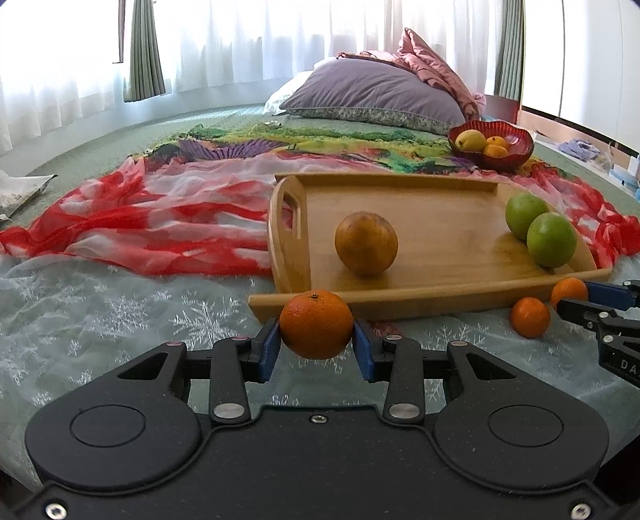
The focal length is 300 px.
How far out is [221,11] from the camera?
1189 millimetres

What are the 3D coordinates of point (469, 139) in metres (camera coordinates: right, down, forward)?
(0.336, -0.254, 0.573)

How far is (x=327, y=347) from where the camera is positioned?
130mm

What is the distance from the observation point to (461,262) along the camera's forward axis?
10.28 inches

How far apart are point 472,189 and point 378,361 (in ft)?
1.348

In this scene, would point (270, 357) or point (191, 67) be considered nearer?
point (270, 357)

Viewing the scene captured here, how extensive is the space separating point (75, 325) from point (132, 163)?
45.1cm

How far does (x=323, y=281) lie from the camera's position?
0.240 m

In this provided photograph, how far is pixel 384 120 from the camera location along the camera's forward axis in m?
0.917

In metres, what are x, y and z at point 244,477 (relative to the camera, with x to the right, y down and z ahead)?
(-0.013, 0.040, 0.041)

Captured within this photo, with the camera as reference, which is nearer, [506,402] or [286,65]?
[506,402]

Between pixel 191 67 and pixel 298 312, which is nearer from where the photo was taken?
pixel 298 312

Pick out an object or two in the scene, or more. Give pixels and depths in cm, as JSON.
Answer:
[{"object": "mandarin", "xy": [316, 325], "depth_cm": 12.9}, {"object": "sheer curtains", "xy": [280, 44], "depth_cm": 135.2}, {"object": "wooden tray", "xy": [440, 296], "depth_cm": 20.0}]

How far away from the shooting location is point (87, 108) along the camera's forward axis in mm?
937

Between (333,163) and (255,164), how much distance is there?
132mm

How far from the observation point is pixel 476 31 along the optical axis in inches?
49.18

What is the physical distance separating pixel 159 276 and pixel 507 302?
0.308 metres

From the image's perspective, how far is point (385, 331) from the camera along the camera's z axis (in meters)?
0.201
